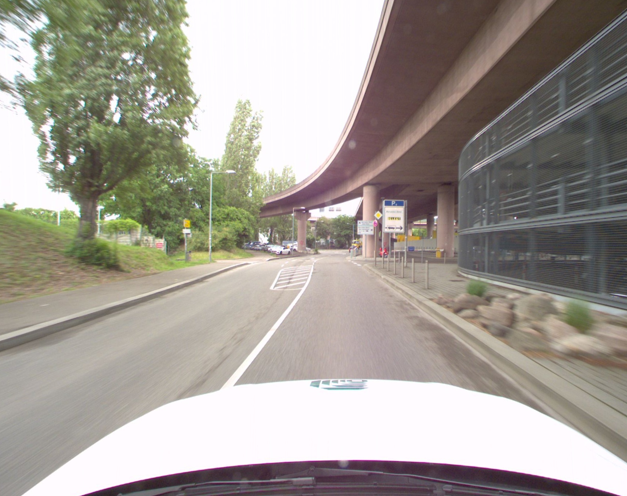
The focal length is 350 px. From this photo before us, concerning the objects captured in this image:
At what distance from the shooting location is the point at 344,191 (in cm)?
5324

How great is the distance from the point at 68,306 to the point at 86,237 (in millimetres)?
9866

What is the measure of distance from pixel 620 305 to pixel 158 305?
10.8 metres

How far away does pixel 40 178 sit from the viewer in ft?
55.7

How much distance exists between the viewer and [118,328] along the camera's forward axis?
7.29 meters

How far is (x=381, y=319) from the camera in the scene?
24.2ft

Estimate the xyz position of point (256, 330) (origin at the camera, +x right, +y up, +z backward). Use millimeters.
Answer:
(-1027, -1507, -6664)

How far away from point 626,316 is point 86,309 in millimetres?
10544

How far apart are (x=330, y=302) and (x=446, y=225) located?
117 feet

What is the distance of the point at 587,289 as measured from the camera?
7.64 m

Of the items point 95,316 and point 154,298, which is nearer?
point 95,316

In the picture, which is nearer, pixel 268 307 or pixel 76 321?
pixel 76 321

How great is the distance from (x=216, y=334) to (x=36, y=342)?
2.91m

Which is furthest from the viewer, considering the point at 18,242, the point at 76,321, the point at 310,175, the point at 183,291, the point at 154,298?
the point at 310,175

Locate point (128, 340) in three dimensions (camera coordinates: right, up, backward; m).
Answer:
(-3.08, -1.54, -6.15)

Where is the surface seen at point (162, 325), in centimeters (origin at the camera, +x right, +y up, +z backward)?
(-297, -153, -726)

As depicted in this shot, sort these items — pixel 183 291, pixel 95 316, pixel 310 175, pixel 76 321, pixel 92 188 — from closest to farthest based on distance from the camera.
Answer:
1. pixel 76 321
2. pixel 95 316
3. pixel 183 291
4. pixel 92 188
5. pixel 310 175

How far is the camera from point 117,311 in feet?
29.9

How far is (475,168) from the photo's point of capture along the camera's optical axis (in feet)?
47.5

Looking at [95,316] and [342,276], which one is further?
[342,276]

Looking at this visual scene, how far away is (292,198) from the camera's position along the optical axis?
77.5 metres

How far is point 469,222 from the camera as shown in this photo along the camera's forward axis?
15162 millimetres

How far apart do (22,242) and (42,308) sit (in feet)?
31.1
